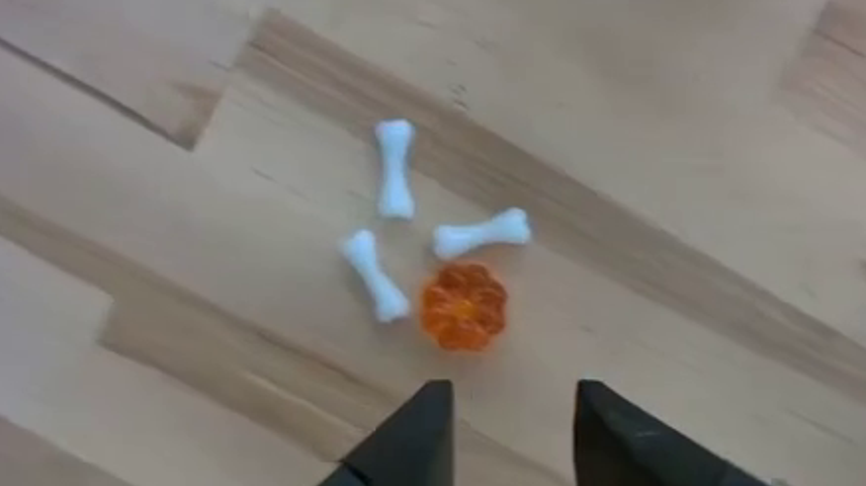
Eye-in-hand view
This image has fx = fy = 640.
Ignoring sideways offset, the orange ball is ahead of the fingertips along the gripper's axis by six centimetres.
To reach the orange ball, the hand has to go left.
